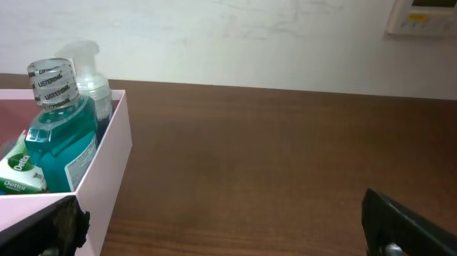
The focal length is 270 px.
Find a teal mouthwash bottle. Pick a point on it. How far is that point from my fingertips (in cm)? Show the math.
Where the fingertips would meet: pixel (210, 210), depth ≈ 9.5 cm
Teal mouthwash bottle: pixel (60, 140), depth ≈ 21.9 cm
Forward = object depth - fingertip depth = 21.9 - 9.5 = 12.4 cm
Right of the fingertips ≈ -12.2 cm
Down from the fingertips ≈ -1.1 cm
Straight-line distance = √(forward² + right² + down²) = √(12.4² + (-12.2)² + (-1.1)²) = 17.4 cm
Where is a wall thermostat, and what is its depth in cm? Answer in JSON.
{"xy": [435, 9], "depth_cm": 52.1}
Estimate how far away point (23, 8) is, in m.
0.575
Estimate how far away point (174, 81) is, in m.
0.637
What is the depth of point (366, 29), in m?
0.556
